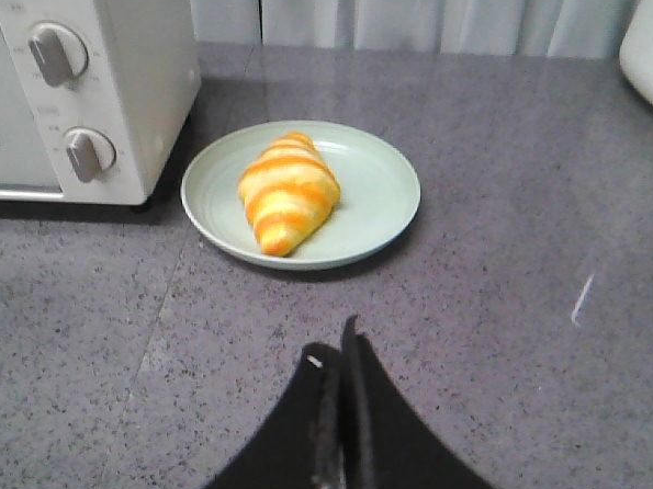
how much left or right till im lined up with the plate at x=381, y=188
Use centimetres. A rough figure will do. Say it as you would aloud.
Four centimetres right

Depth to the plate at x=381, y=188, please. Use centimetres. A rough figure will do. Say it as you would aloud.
Forty-eight centimetres

